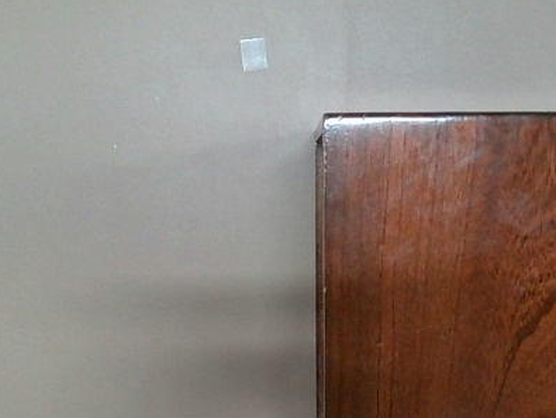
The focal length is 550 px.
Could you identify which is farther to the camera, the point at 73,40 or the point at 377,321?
the point at 73,40

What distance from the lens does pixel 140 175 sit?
0.559 m

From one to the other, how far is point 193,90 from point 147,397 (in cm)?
32.6

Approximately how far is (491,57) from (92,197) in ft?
1.388

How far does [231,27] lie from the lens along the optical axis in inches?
21.45

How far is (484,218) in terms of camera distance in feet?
1.139

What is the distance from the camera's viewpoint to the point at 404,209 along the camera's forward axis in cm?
34.8

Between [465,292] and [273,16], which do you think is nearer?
[465,292]

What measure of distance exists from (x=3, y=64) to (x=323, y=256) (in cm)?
39.9

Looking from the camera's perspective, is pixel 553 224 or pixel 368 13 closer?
pixel 553 224

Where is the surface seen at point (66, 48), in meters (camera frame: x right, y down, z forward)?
(-0.207, -0.157, 0.551)

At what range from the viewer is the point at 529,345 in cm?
35.4

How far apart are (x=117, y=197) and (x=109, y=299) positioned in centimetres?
10.7

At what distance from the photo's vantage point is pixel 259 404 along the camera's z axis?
575 millimetres

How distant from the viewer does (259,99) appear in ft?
1.804

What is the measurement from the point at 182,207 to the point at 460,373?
0.321 meters

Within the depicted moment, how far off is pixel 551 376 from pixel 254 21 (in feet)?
1.333

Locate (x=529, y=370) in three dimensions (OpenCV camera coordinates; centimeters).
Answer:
(17.0, 10.9, 35.5)

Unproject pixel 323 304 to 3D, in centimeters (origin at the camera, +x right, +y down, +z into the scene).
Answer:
(3.0, 6.5, 36.3)

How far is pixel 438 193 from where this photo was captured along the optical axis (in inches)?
13.64

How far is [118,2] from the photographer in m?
0.546
